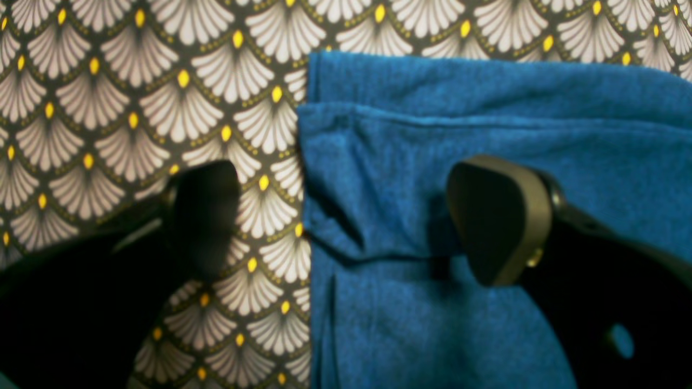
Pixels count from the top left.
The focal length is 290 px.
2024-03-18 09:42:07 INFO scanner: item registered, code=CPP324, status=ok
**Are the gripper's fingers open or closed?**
Open

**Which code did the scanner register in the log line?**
CPP324

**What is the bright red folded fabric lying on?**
The folded fabric is blue, not red; it's on a patterned surface.

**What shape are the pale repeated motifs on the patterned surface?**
They are shaped like fans or scallops.

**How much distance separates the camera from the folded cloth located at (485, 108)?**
5.1 inches.

